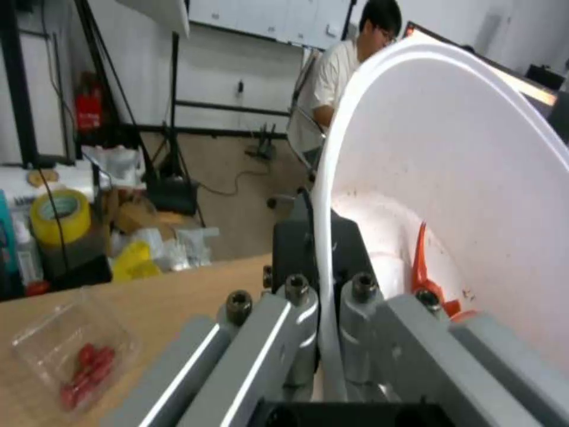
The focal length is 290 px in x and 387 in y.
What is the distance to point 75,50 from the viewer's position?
2227 millimetres

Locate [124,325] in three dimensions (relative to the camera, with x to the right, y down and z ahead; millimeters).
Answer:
(-278, 147, 504)

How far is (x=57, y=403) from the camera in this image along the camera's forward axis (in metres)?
0.406

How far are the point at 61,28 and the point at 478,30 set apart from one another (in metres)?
4.783

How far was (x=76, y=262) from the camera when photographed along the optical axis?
30.00 inches

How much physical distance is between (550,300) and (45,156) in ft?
4.561

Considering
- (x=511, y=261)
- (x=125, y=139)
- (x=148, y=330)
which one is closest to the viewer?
(x=511, y=261)

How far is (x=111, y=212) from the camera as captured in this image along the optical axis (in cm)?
158.7

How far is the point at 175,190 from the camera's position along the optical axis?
7.014 feet

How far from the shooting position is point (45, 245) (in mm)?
738

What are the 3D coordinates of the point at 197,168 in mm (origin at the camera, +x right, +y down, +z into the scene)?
(-786, -317, 2682)

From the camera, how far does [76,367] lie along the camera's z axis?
0.433 meters

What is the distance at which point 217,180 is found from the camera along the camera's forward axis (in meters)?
2.657

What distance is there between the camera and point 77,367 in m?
0.433

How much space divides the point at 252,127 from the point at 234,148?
273mm

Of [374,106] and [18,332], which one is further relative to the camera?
[18,332]

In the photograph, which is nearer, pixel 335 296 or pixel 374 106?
pixel 335 296

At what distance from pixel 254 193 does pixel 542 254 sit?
2.553 m

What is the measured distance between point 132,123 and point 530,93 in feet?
9.204

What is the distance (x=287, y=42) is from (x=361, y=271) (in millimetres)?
2983

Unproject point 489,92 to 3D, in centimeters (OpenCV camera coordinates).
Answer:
(14.1, -6.2, 19.4)

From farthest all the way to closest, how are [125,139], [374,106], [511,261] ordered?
[125,139]
[511,261]
[374,106]
